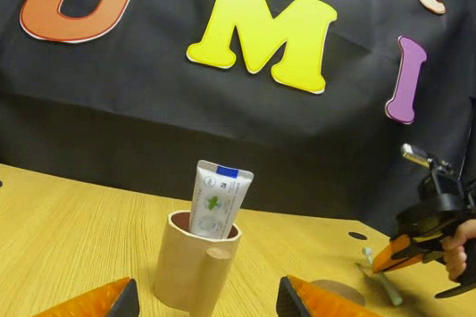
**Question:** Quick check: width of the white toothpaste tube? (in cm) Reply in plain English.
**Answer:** About 4.2 cm across.

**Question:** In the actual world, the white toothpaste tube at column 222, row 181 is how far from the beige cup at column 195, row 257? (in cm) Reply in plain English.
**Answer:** Approximately 8.3 cm.

